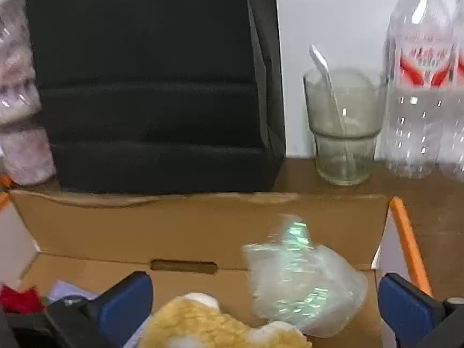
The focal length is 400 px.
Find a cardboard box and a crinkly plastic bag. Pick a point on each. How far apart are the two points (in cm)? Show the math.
Cardboard box: at (207, 220), depth ≈ 29.2 cm
Crinkly plastic bag: at (304, 290), depth ≈ 22.9 cm
Difference across the image ≈ 7.5 cm
Depth difference = 29.2 − 22.9 = 6.3 cm
Straight-line distance = √(difference across the image² + depth difference²) = √(7.5² + 6.3²) = 9.8 cm
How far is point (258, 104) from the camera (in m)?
0.337
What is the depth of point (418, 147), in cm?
40.9
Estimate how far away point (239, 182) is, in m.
0.381
